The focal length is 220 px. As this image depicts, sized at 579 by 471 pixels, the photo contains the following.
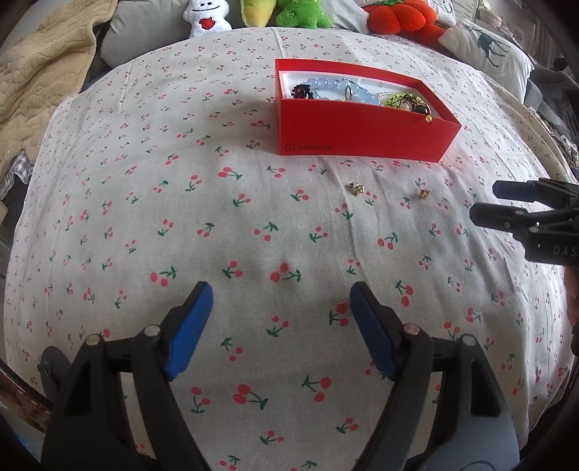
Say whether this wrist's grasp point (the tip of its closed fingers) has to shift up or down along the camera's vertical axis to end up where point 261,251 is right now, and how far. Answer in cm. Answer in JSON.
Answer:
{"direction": "up", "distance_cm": 2.1}

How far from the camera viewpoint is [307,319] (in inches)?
4.57

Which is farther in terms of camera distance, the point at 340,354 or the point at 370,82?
the point at 370,82

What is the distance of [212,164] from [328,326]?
0.145m

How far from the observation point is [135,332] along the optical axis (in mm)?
108

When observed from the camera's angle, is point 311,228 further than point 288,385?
Yes

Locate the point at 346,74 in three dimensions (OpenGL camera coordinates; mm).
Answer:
(71, 165, -190)

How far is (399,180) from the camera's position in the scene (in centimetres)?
17.0

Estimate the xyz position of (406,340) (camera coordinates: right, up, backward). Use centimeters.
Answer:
(4.6, -4.1, -6.4)

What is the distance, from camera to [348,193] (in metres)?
0.160

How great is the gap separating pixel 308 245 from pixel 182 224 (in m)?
0.087

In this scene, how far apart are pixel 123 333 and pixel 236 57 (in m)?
0.394

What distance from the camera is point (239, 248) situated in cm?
13.6

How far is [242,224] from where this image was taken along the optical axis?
5.66 inches

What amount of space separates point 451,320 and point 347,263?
86 mm

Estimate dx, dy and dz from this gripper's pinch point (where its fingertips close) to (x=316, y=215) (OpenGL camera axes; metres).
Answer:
(0.025, 0.043, -0.018)

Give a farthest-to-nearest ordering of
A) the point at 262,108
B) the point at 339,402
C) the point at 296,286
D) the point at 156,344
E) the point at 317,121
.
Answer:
the point at 262,108 → the point at 317,121 → the point at 296,286 → the point at 339,402 → the point at 156,344

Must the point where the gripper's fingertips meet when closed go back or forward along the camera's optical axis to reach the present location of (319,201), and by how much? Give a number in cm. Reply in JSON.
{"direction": "forward", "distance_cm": 2.4}

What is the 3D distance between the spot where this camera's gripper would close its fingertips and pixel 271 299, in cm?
1.1

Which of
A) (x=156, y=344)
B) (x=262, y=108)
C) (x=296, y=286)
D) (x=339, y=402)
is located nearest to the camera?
(x=156, y=344)

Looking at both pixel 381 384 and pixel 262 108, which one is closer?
pixel 381 384

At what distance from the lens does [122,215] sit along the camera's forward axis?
0.150m

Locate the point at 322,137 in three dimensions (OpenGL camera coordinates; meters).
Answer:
(0.034, 0.073, -0.169)

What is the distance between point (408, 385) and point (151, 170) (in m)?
0.222

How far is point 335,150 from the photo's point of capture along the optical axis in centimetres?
18.2

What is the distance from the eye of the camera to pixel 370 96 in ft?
0.555

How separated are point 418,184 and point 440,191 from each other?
0.026 metres
